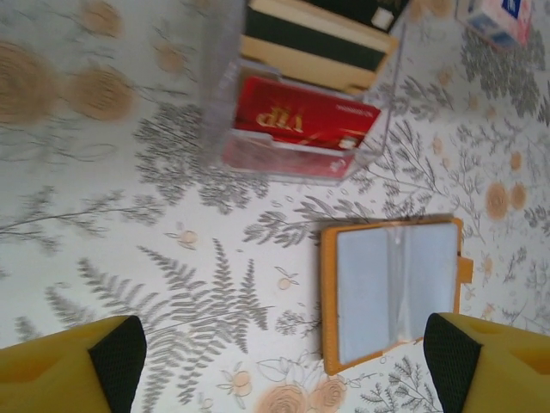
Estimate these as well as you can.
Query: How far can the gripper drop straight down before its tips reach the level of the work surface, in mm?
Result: 119mm
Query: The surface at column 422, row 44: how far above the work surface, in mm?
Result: 0mm
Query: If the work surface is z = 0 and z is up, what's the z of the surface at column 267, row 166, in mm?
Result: 22mm
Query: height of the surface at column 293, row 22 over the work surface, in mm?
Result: 58mm
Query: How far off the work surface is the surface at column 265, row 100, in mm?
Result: 41mm
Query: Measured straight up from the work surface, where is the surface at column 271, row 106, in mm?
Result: 39mm
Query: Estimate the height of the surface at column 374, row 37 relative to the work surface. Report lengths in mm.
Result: 61mm
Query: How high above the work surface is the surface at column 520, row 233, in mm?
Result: 0mm
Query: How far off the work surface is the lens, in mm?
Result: 201mm
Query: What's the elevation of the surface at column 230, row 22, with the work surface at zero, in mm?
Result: 43mm
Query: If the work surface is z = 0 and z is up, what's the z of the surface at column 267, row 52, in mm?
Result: 46mm
